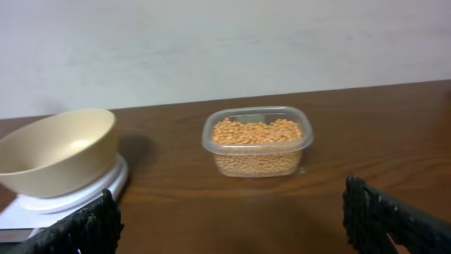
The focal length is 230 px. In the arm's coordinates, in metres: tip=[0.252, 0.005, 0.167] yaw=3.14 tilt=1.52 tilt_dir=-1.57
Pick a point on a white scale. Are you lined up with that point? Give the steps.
White scale: at (32, 212)
Going straight down, the gripper lands: below the picture
Gap right in the picture ≈ -0.278 m
Gap up in the picture ≈ 0.151 m
Picture right, in the arm's axes = (cos(yaw), sin(yaw)) = (cos(3.14), sin(3.14)) = (-1.000, 0.002)
Picture up, in the arm's axes = (-sin(yaw), cos(yaw)) = (-0.002, -1.000)
Move = gap right × picture right + gap up × picture up = -0.278 × (-1.000, 0.002) + 0.151 × (-0.002, -1.000) = (0.278, -0.152) m
New position = tip + move = (0.252, 0.005) + (0.278, -0.152) = (0.530, -0.147) m
Length of the move = √(0.278² + (-0.152)²) = 0.317 m
Lined up (within 0.02 m)? 0.317 ≥ 0.02, so no
